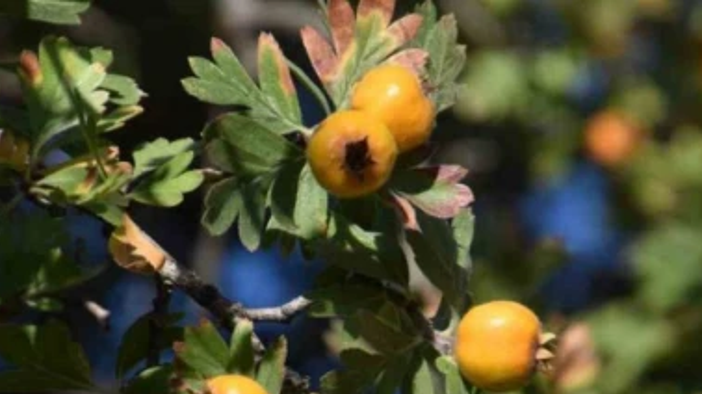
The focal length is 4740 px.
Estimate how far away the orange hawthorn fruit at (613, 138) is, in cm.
214.1
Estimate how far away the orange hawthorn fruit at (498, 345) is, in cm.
106.0
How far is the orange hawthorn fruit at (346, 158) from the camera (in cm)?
104.7
